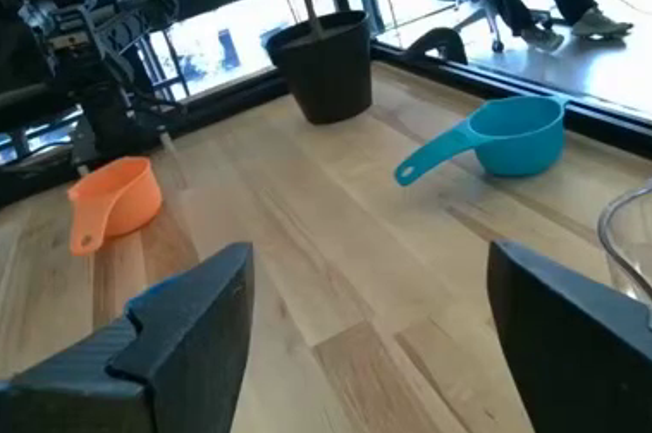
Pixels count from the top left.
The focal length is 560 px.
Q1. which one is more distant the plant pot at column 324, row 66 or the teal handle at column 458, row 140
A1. plant pot

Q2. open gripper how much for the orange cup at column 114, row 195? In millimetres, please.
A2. 84

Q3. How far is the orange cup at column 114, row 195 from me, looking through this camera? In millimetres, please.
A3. 510

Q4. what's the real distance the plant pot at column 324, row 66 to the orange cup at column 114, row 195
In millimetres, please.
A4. 249

